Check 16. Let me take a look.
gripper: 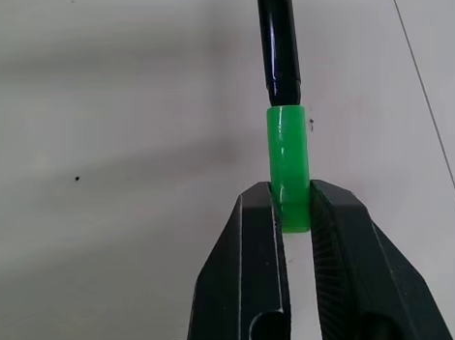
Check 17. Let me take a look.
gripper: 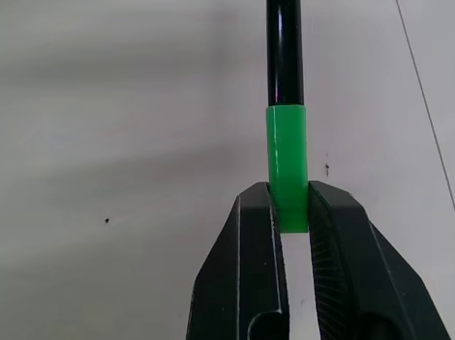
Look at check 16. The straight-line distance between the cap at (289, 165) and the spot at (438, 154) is 18.6 cm.
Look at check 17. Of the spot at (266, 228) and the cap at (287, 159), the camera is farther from the cap at (287, 159).
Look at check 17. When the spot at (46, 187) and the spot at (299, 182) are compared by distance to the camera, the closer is the spot at (299, 182).
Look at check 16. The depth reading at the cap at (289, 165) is 9.7 cm.
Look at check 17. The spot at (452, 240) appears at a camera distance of 24.5 cm.
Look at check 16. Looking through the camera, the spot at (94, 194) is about 15.8 cm away.
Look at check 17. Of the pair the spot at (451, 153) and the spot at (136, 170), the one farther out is the spot at (451, 153).
